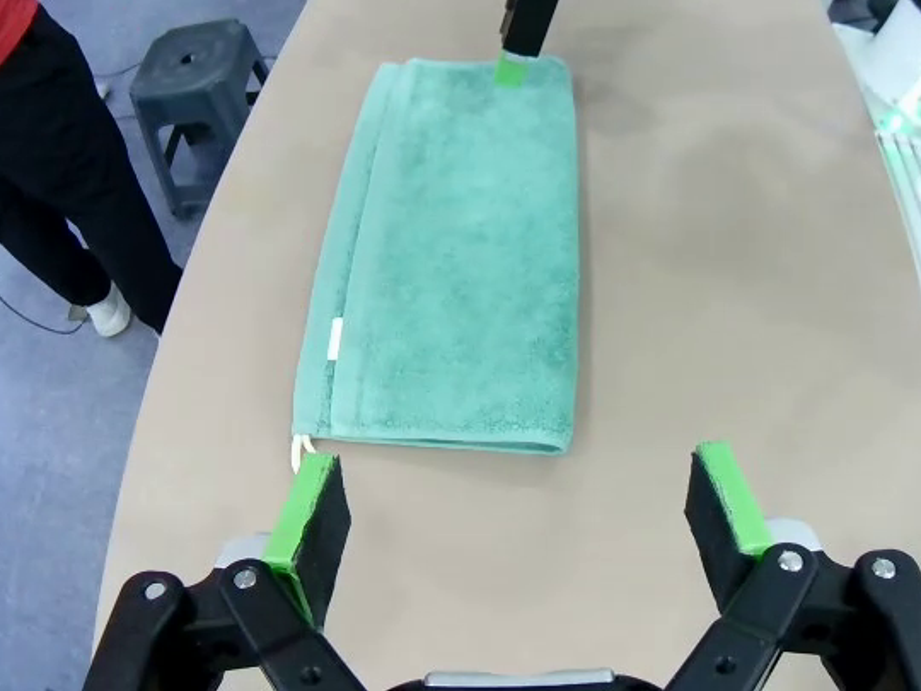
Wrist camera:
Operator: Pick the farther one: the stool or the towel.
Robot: The stool.
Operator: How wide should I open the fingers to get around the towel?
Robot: 19cm.
